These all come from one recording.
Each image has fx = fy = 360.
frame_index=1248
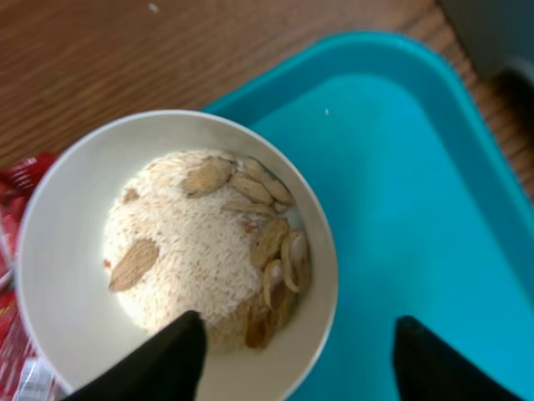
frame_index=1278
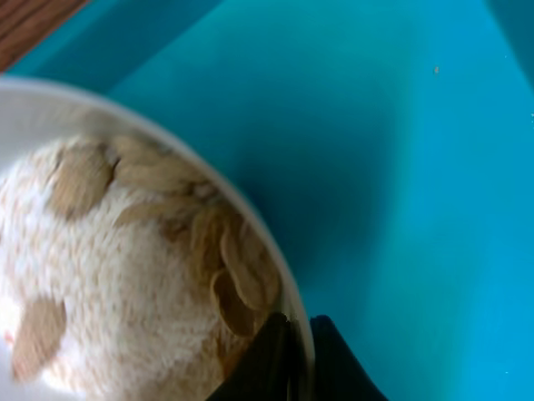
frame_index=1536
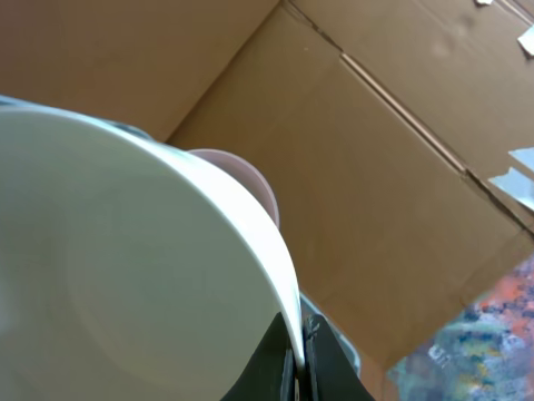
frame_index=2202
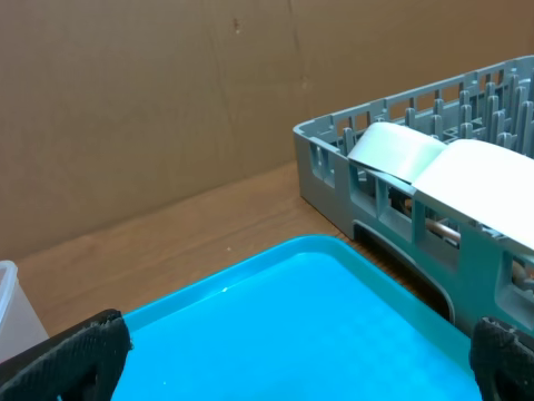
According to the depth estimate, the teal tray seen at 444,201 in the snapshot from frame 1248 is 16.0cm from the camera.
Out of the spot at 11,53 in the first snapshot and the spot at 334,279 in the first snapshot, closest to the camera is the spot at 334,279 in the first snapshot.
